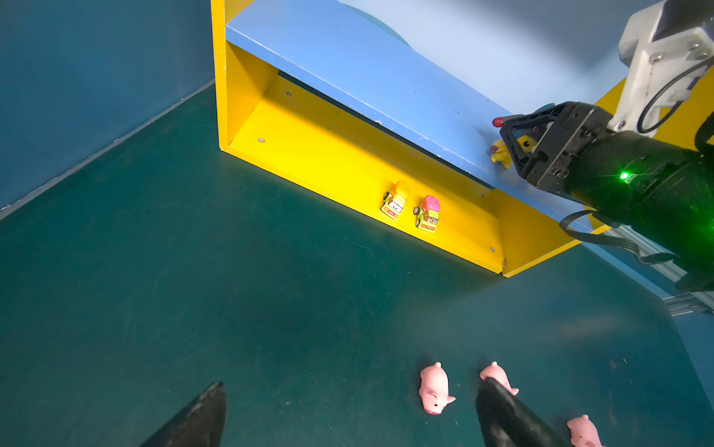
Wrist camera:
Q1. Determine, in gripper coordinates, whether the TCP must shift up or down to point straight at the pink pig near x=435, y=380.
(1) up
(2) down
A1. (2) down

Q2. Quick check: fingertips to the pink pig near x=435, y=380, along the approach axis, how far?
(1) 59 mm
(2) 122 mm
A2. (2) 122 mm

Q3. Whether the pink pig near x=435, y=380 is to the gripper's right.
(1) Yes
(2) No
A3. (1) Yes

